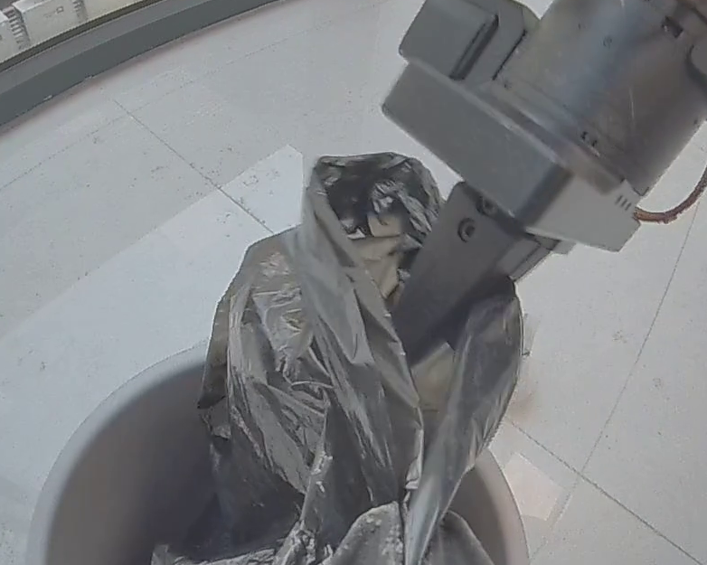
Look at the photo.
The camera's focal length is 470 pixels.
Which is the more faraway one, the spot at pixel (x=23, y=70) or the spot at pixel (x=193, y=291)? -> spot at pixel (x=23, y=70)
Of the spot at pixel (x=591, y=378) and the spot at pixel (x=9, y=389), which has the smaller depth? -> spot at pixel (x=9, y=389)
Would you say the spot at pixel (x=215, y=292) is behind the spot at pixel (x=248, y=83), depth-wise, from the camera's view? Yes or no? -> no
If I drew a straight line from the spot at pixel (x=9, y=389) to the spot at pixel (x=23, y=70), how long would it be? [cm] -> 51.9
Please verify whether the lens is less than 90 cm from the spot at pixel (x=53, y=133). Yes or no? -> yes
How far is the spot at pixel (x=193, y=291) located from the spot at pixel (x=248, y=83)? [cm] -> 38.7
